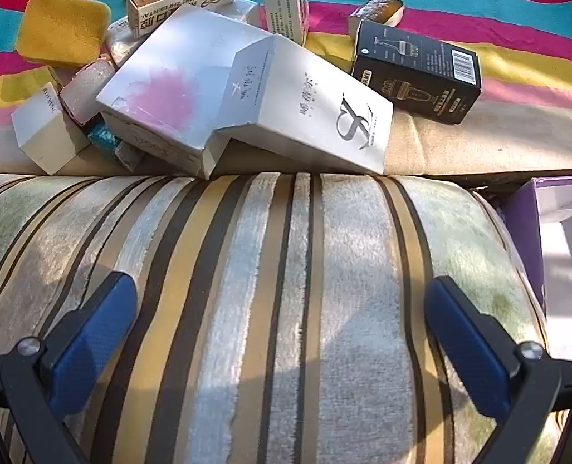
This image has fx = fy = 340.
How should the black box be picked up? Grip its sides gently, without crushing it.
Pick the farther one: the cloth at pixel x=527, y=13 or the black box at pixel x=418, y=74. the cloth
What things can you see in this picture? There are several small boxes, including white ones and a black one, a yellow sponge-like item, striped fabric, a colorful striped cloth and part of a purple box.
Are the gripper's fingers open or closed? They are open.
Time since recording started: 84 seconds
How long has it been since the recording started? It has been 84 seconds since the recording started.
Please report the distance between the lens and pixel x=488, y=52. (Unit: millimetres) around 229 millimeters
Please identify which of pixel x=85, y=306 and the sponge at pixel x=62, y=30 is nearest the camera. pixel x=85, y=306
